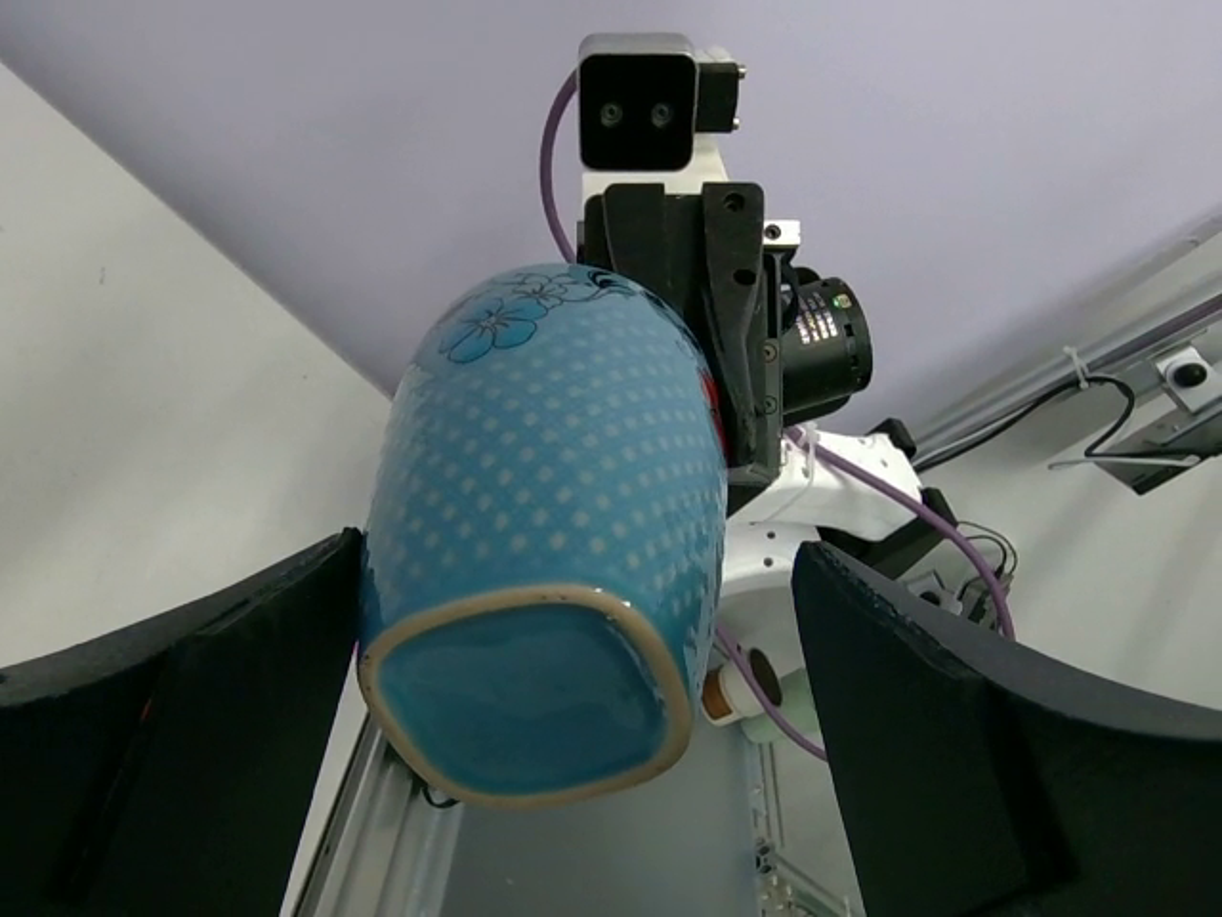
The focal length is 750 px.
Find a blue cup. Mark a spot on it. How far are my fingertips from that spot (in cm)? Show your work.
Where the fingertips would meet: at (578, 552), depth ≈ 14.9 cm
Blue cup: at (545, 539), depth ≈ 11.2 cm
Forward = object depth - fingertip depth = 11.2 - 14.9 = -3.7 cm
Right of the fingertips ≈ -0.4 cm
Down from the fingertips ≈ -0.6 cm
Straight-line distance = √(forward² + right² + down²) = √((-3.7)² + (-0.4)² + (-0.6)²) = 3.8 cm
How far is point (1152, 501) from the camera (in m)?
0.960
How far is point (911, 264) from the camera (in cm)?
71.8
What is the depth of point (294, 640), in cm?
11.6
